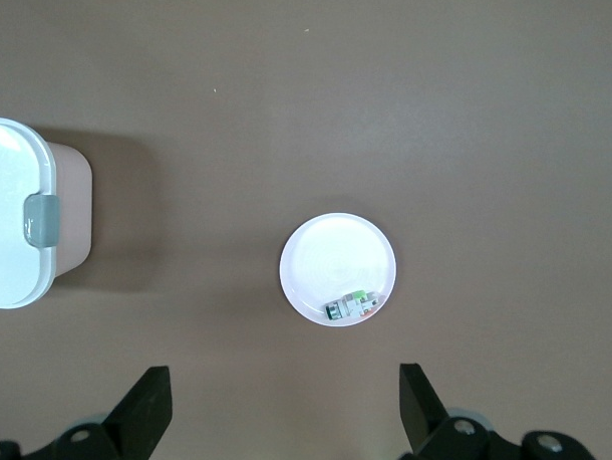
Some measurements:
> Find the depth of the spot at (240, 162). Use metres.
0.616 m
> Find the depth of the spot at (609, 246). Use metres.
0.616 m
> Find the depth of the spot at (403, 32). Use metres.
0.584 m
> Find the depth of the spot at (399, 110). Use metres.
0.599 m
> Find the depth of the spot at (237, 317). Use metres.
0.648 m
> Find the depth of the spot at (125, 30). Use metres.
0.595 m
